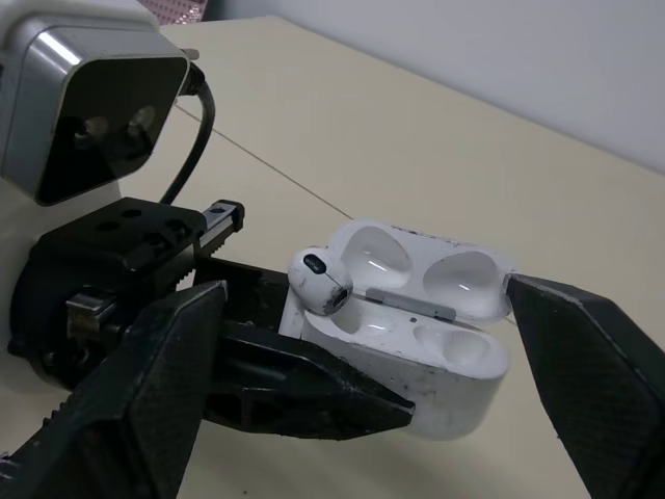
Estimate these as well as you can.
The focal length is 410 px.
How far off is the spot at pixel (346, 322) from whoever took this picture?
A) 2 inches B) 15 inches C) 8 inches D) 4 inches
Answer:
D
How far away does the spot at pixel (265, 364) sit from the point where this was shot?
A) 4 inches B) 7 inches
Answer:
A
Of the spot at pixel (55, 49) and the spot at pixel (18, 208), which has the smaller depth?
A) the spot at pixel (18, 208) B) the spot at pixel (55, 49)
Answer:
B
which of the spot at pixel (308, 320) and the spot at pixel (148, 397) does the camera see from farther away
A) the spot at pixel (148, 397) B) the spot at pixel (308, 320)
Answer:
B
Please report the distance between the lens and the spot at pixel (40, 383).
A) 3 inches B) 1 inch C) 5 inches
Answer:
C
